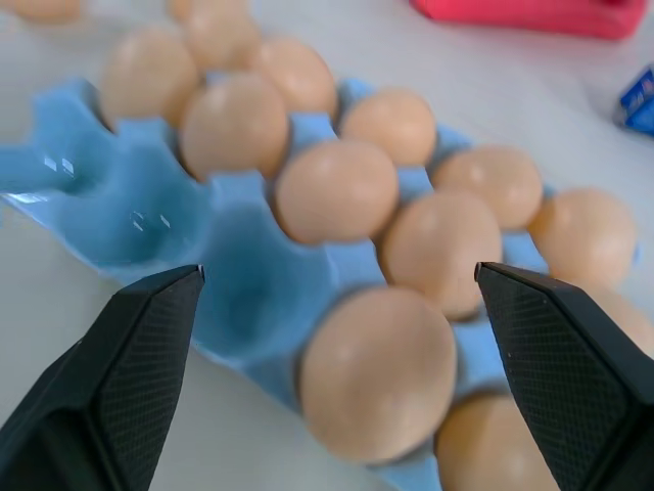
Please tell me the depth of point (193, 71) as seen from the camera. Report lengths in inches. ~6.7 inches
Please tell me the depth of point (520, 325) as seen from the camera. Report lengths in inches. ~3.2 inches
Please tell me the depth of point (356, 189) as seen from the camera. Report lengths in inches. ~5.3 inches
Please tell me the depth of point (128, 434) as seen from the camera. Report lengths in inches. ~2.4 inches
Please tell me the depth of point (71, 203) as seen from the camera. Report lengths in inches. ~5.3 inches
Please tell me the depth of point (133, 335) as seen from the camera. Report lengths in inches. ~2.5 inches
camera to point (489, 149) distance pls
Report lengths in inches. ~6.3 inches
